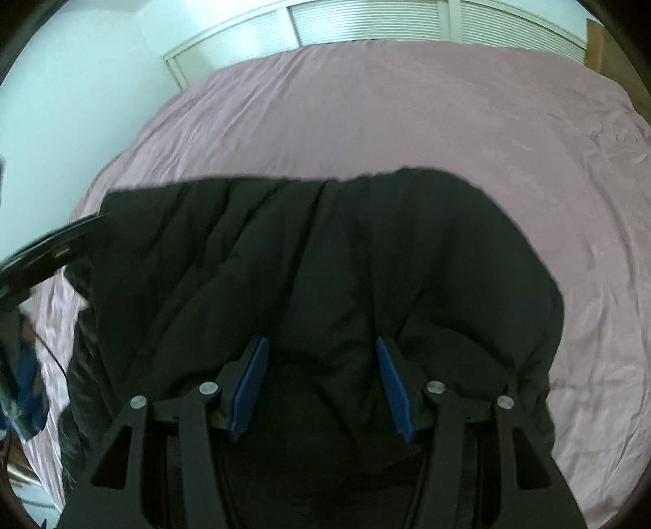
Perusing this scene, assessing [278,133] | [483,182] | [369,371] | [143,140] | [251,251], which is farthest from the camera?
[143,140]

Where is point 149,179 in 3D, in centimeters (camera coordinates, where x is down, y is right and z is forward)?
(-21.4, -38.5, 42.8)

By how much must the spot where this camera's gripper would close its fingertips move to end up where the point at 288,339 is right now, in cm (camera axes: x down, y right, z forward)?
(-0.4, -1.9, -0.3)

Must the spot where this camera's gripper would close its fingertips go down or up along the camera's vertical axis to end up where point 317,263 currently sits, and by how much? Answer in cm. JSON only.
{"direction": "up", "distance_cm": 4.3}

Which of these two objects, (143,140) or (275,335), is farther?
(143,140)

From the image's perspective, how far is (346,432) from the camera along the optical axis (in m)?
0.104

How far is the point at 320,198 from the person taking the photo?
15.9 cm

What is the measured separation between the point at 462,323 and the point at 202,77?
1.680 m

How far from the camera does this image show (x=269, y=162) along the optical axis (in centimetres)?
34.3

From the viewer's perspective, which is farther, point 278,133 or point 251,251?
point 278,133

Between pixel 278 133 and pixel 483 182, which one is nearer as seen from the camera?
pixel 483 182

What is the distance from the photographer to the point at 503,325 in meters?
0.103

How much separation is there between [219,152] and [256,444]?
45.1 cm

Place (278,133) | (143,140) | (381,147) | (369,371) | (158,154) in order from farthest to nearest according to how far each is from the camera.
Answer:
(143,140), (158,154), (278,133), (381,147), (369,371)

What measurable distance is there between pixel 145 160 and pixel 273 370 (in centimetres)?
67.3

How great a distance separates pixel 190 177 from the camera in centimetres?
37.4

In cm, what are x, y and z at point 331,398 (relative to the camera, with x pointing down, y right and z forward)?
(5.9, 0.4, 11.0)

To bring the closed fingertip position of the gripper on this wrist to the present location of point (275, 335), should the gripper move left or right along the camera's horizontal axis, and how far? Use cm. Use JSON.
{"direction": "left", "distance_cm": 2.6}

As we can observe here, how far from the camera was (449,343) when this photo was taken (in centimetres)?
11.2

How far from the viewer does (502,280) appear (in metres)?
0.109

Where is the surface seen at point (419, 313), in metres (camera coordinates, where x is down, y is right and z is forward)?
(0.020, 0.053, 0.129)

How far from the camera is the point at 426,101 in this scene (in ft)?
1.089

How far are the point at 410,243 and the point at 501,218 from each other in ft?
0.201

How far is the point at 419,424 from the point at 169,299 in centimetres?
15.8

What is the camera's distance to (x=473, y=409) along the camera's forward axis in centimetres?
6.4

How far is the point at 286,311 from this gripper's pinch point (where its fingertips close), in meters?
0.028

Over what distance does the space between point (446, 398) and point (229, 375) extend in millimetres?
76
